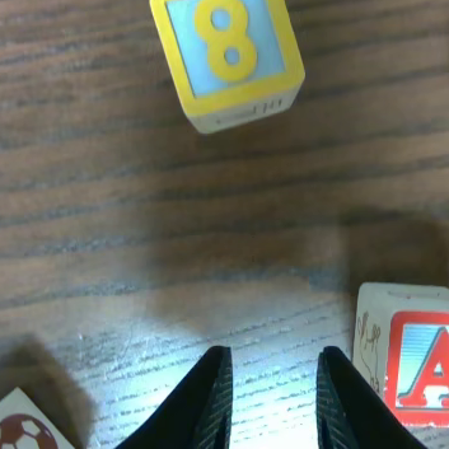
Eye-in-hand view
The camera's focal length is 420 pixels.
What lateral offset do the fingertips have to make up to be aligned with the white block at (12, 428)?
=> 7.0 centimetres left or so.
